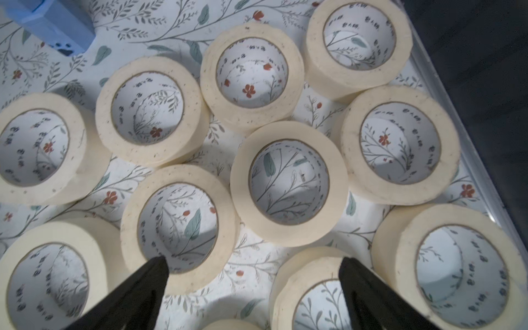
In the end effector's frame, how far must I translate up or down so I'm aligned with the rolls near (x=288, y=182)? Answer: 3.2 cm down.
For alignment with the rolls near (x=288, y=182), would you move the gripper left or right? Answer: Right.
